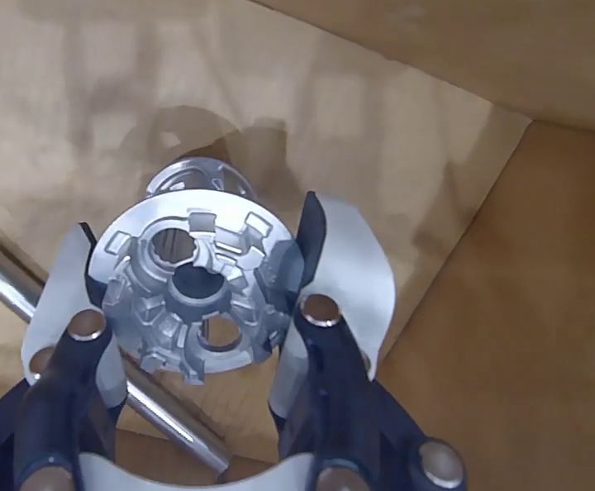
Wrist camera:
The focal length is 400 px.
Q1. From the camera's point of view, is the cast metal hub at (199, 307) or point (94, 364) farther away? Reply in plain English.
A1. Comparing how far point (94, 364) and the cast metal hub at (199, 307) are from the camera, the farther is the cast metal hub at (199, 307).

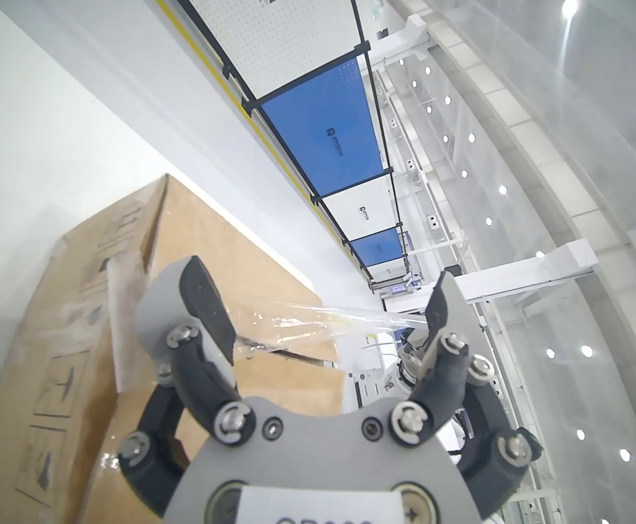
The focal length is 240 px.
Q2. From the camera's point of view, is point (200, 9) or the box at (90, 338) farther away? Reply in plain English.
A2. Comparing how far the box at (90, 338) and point (200, 9) are from the camera, the farther is point (200, 9).

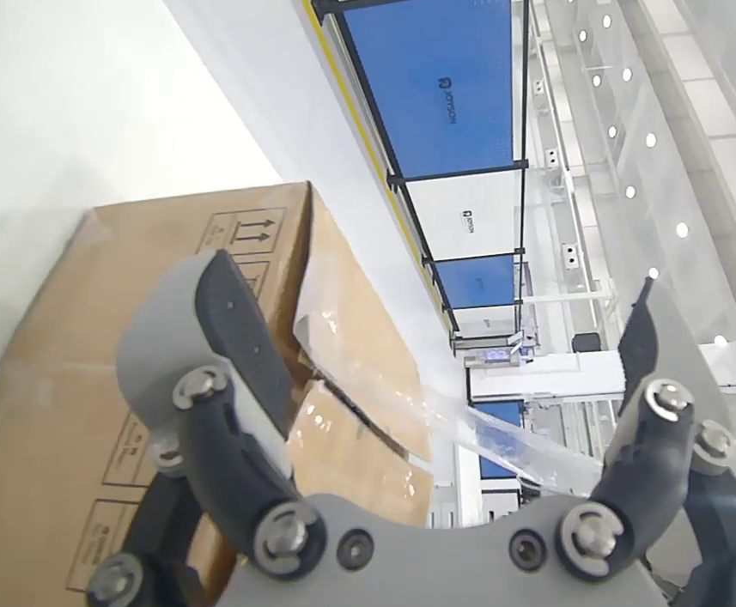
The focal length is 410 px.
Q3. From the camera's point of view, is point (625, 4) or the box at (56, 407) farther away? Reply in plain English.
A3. Comparing how far the box at (56, 407) and point (625, 4) are from the camera, the farther is point (625, 4).

